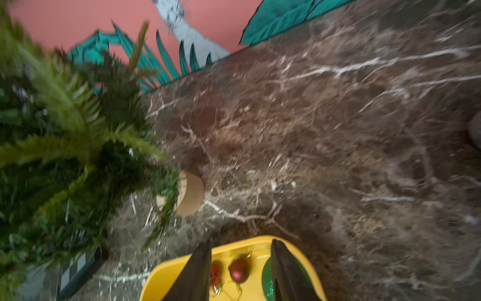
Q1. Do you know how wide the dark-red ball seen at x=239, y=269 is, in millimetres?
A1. 27 mm.

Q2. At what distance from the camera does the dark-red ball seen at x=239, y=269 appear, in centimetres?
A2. 22.7 cm.

